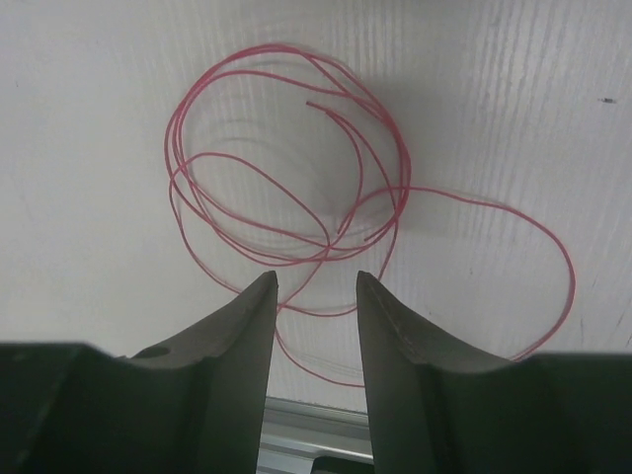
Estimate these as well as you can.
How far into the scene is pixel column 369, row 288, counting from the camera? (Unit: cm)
About 12.6 cm.
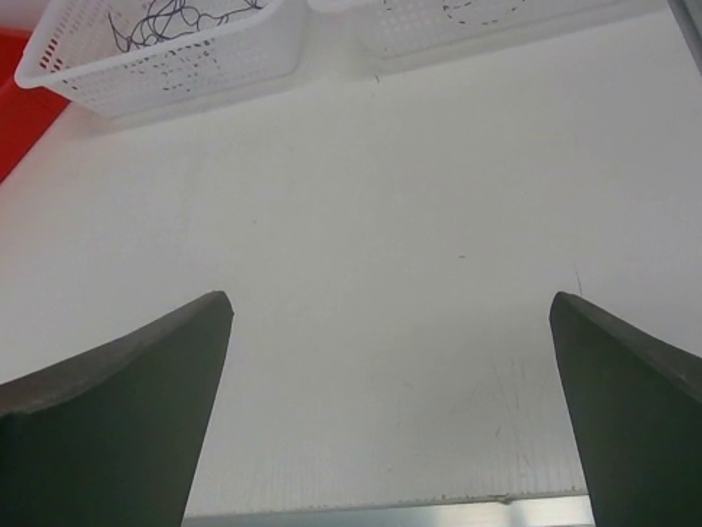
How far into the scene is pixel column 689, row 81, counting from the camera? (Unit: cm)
About 45.3 cm.
